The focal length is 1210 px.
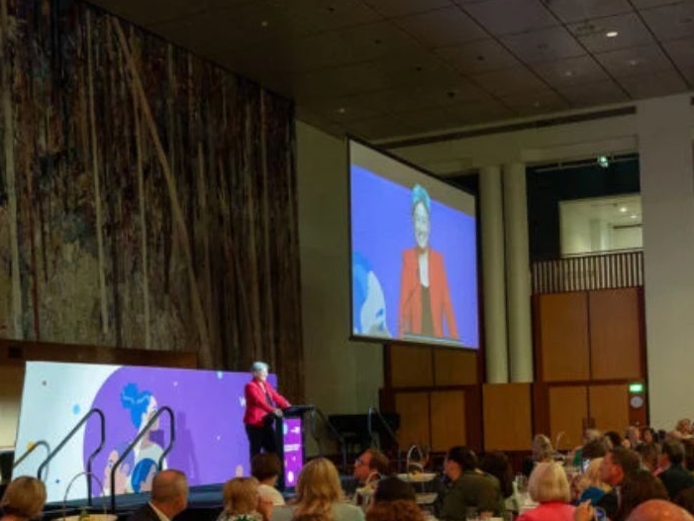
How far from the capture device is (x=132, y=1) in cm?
1294

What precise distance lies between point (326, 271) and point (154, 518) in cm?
1342

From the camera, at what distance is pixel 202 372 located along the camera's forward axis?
44.5 feet

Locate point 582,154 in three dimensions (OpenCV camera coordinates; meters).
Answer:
(3.75, -1.70, 19.37)

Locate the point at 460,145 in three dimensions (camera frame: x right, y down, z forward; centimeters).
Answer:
(191, -193, 2034)

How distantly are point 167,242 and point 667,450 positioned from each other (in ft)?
21.3

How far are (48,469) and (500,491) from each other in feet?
16.3

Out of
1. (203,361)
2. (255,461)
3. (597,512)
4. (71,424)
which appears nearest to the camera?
(597,512)

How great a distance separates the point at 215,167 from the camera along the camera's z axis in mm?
14643

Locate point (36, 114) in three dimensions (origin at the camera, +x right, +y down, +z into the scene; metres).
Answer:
(-3.01, -1.41, 11.68)

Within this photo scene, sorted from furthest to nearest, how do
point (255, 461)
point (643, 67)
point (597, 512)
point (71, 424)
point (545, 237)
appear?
point (545, 237)
point (643, 67)
point (71, 424)
point (255, 461)
point (597, 512)

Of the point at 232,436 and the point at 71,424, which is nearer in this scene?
the point at 71,424

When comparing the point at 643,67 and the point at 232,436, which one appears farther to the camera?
the point at 643,67

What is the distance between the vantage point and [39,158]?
11675mm

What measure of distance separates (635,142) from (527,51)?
412 cm

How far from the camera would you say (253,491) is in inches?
234

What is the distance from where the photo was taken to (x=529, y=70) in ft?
54.4

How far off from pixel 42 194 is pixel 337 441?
22.3ft

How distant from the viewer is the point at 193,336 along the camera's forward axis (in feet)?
45.6

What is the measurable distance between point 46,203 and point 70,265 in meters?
0.69

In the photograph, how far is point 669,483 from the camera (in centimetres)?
735

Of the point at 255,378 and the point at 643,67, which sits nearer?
the point at 255,378

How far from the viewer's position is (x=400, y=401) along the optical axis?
2056 cm
